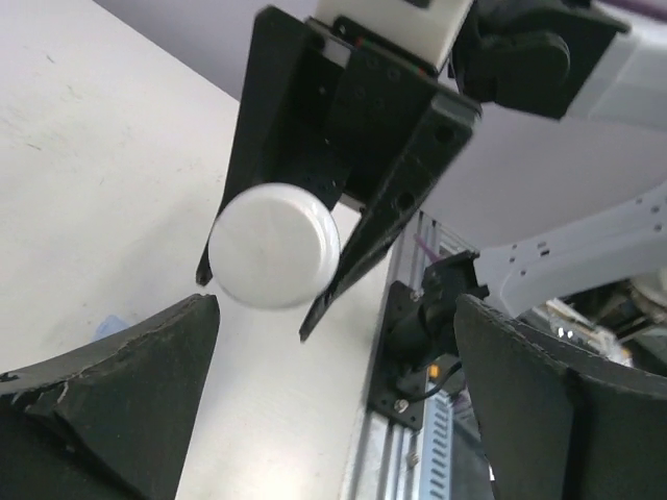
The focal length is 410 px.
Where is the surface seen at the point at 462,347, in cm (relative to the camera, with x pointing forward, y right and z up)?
(13.9, 4.4, -3.2)

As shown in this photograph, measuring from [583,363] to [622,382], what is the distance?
13 millimetres

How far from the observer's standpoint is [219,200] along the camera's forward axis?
49.0 cm

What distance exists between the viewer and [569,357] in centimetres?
8.6

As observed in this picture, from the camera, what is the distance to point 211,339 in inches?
5.61

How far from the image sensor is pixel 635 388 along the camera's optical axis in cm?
6.6

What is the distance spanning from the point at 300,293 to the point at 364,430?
327mm

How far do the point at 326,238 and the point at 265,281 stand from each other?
0.083ft

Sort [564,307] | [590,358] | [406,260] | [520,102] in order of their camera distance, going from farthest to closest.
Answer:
1. [564,307]
2. [406,260]
3. [520,102]
4. [590,358]

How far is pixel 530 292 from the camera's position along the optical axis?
15.04 inches

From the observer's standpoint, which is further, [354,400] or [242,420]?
[354,400]

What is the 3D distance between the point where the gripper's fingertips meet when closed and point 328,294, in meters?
0.04

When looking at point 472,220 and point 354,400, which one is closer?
point 354,400

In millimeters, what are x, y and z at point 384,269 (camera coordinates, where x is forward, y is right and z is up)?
(574, 70, -21)

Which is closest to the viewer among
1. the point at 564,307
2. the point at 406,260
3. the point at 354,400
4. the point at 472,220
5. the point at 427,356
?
the point at 354,400

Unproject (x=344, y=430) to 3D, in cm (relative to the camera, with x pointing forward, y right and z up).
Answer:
(40.1, 1.0, -17.4)

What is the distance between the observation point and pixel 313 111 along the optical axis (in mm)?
193

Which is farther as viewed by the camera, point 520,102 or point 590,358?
point 520,102

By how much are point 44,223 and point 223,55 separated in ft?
1.33

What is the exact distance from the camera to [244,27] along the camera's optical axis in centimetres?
60.6

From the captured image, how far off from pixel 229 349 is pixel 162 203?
7.03 inches

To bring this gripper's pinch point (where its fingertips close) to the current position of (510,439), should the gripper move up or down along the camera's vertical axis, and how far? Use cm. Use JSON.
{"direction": "down", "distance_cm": 2.8}

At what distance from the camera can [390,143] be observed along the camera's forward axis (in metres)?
0.19

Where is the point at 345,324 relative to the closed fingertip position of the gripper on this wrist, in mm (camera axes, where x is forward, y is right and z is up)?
(332, 13, -65)

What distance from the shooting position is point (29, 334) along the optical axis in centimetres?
30.7

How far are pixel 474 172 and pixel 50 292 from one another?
60.2 centimetres

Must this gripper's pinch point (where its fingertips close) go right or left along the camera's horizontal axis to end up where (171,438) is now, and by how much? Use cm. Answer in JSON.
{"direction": "left", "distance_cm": 4.4}
